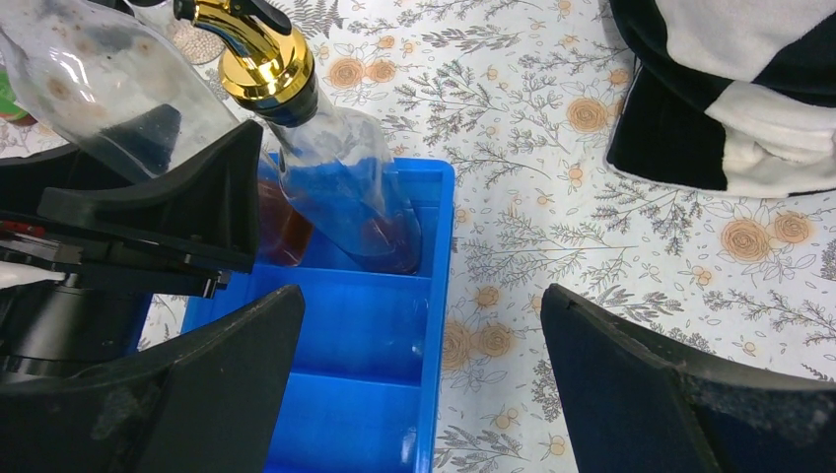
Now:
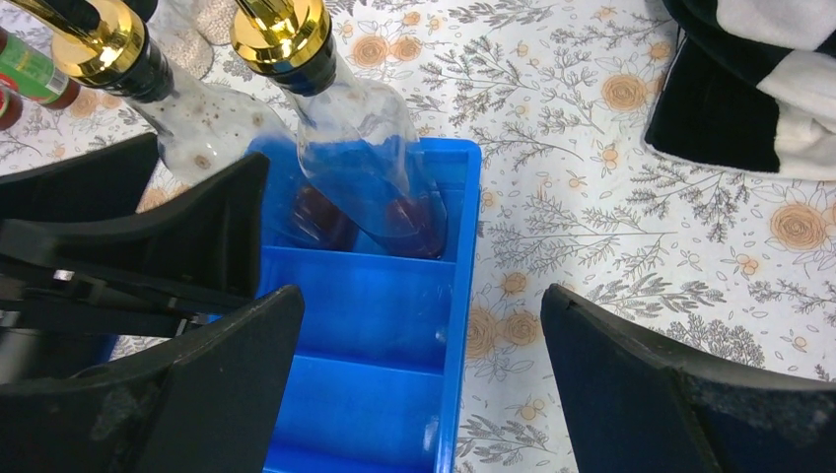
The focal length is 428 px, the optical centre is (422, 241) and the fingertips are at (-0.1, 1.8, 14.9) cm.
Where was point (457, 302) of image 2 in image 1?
[433, 315]
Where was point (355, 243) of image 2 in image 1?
[333, 261]
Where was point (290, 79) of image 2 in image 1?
[275, 113]
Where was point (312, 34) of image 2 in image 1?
[296, 73]
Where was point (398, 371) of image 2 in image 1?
[375, 384]
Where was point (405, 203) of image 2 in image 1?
[382, 222]
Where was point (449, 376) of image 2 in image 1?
[426, 387]
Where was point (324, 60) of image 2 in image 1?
[308, 95]
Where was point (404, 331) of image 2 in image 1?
[381, 345]
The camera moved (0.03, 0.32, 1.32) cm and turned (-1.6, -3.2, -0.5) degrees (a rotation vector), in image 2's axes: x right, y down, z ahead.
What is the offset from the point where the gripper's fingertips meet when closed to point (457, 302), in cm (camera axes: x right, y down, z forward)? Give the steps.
In image 1: (433, 315)
Lens distortion: small
Without the rotation = (433, 315) rotated by (1.6, 3.2, 0.5) degrees = (456, 303)
Disparity in x = 456 - 457 = -1 px, too small to triangulate
Depth by eye ≈ 29.2 cm
Right of the camera = (x - centre x) · depth / focal length = (457 - 422) · 29.2 / 428 = 2.4 cm
Down from the camera = (y - centre y) · depth / focal length = (302 - 241) · 29.2 / 428 = 4.2 cm
From the fingertips = (right, down, depth) - fingertips = (2.4, 4.2, 29.2) - (-0.1, 1.8, 14.9) = (2.5, 2.4, 14.3) cm
Between the fingers? no
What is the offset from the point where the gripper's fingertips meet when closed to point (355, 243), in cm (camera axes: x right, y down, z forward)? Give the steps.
In image 1: (333, 261)
Lens distortion: small
Without the rotation = (333, 261) rotated by (1.6, 3.2, 0.5) degrees = (358, 248)
Disparity in y = 248 - 243 = 5 px, too small to triangulate
Depth by eye ≈ 39.5 cm
Right of the camera = (x - centre x) · depth / focal length = (355 - 422) · 39.5 / 428 = -6.2 cm
Down from the camera = (y - centre y) · depth / focal length = (243 - 241) · 39.5 / 428 = 0.2 cm
From the fingertips = (right, down, depth) - fingertips = (-6.2, 0.2, 39.5) - (-0.1, 1.8, 14.9) = (-6.1, -1.6, 24.6) cm
Between the fingers? no
